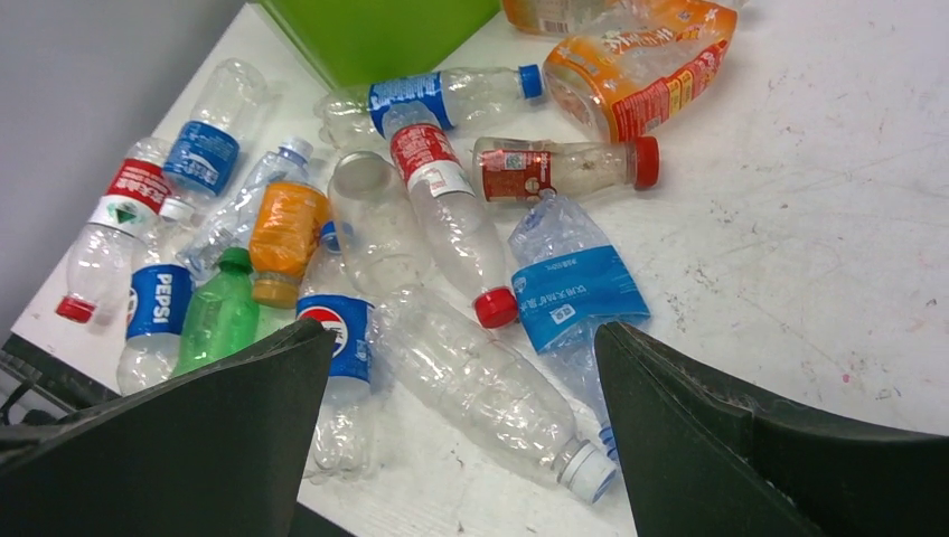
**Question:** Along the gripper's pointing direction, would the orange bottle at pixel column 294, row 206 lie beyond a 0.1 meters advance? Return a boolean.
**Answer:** true

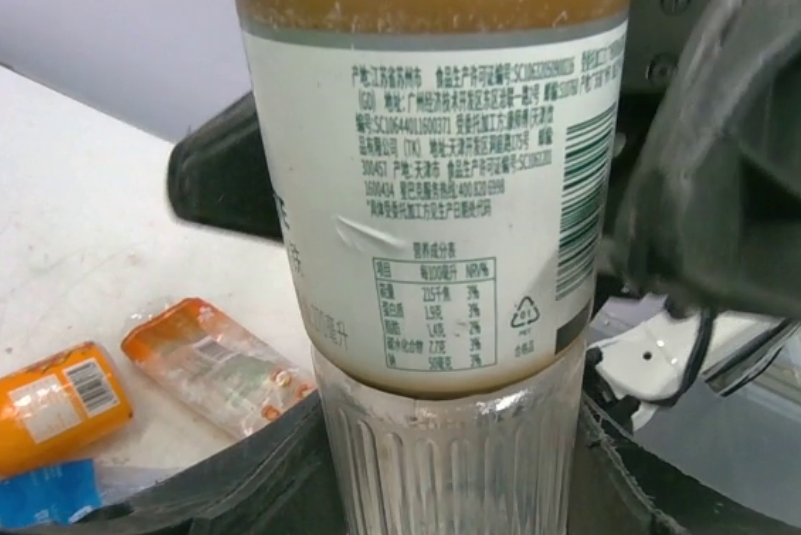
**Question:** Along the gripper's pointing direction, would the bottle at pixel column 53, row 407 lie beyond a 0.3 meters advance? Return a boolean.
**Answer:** false

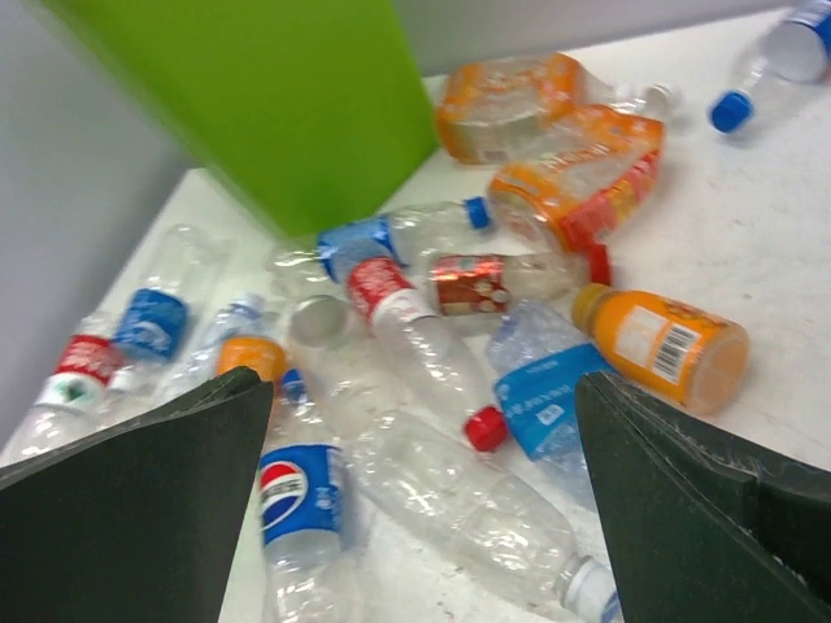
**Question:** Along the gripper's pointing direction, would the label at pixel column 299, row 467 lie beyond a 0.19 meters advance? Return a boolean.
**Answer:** false

